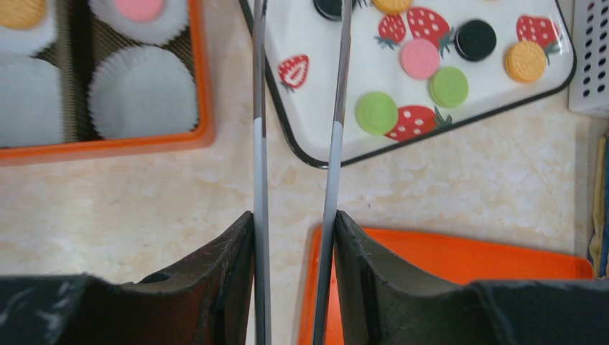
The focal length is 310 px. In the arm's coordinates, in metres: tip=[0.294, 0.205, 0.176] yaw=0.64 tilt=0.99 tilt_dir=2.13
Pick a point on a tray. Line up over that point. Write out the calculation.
Tray: at (303, 35)
Spot straight below the gripper: (276, 214)
Gap right in the image: about 0.023 m
Gap up in the image: about 0.185 m
Image right, in the arm's axes = (cos(yaw), sin(yaw)) = (cos(0.64), sin(0.64)) = (0.802, 0.597)
Image up, in the arm's axes = (-sin(yaw), cos(yaw)) = (-0.597, 0.802)
Move = gap right * image right + gap up * image up = 0.023 * (0.802, 0.597) + 0.185 * (-0.597, 0.802) = (-0.092, 0.162) m
New position = tip + move = (0.294, 0.205) + (-0.092, 0.162) = (0.202, 0.367) m
Length of the move = sqrt((-0.092)^2 + 0.162^2) = 0.186 m
Lined up before the move (within 0.02 m)? 0.186 >= 0.02, so no
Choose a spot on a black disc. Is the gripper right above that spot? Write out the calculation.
Black disc: at (476, 37)
Spot straight below the gripper: (276, 214)
Gap right in the image: about 0.216 m
Gap up in the image: about 0.197 m
Image right, in the arm's axes = (cos(yaw), sin(yaw)) = (cos(0.64), sin(0.64)) = (0.802, 0.597)
Image up, in the arm's axes = (-sin(yaw), cos(yaw)) = (-0.597, 0.802)
Move = gap right * image right + gap up * image up = 0.216 * (0.802, 0.597) + 0.197 * (-0.597, 0.802) = (0.056, 0.287) m
New position = tip + move = (0.294, 0.205) + (0.056, 0.287) = (0.350, 0.492) m
Length of the move = sqrt(0.056^2 + 0.287^2) = 0.292 m
Lined up (within 0.02 m)? 0.292 >= 0.02, so no
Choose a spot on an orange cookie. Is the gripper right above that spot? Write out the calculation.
Orange cookie: at (26, 16)
Spot straight below the gripper: (276, 214)
Gap right in the image: about -0.227 m
Gap up in the image: about 0.173 m
Image right, in the arm's axes = (cos(yaw), sin(yaw)) = (cos(0.64), sin(0.64)) = (0.802, 0.597)
Image up, in the arm's axes = (-sin(yaw), cos(yaw)) = (-0.597, 0.802)
Move = gap right * image right + gap up * image up = -0.227 * (0.802, 0.597) + 0.173 * (-0.597, 0.802) = (-0.285, 0.003) m
New position = tip + move = (0.294, 0.205) + (-0.285, 0.003) = (0.009, 0.208) m
Length of the move = sqrt((-0.285)^2 + 0.003^2) = 0.285 m
Lined up (within 0.02 m)? 0.285 >= 0.02, so no
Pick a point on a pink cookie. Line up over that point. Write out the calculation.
Pink cookie: at (419, 57)
Spot straight below the gripper: (276, 214)
Gap right in the image: about 0.151 m
Gap up in the image: about 0.172 m
Image right, in the arm's axes = (cos(yaw), sin(yaw)) = (cos(0.64), sin(0.64)) = (0.802, 0.597)
Image up, in the arm's axes = (-sin(yaw), cos(yaw)) = (-0.597, 0.802)
Move = gap right * image right + gap up * image up = 0.151 * (0.802, 0.597) + 0.172 * (-0.597, 0.802) = (0.018, 0.228) m
New position = tip + move = (0.294, 0.205) + (0.018, 0.228) = (0.312, 0.433) m
Length of the move = sqrt(0.018^2 + 0.228^2) = 0.229 m
Lined up before the move (within 0.02 m)? 0.229 >= 0.02, so no
